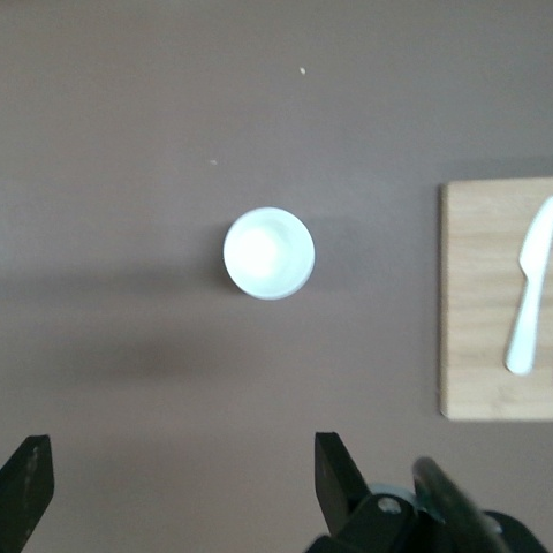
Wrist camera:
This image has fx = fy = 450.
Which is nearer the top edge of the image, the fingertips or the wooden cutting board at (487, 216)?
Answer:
the wooden cutting board at (487, 216)
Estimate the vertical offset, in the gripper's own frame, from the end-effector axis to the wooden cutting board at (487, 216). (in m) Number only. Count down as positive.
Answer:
-0.089
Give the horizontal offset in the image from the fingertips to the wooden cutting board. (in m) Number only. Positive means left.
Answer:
-0.281
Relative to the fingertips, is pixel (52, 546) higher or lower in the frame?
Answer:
lower
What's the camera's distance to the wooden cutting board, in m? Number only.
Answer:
0.430
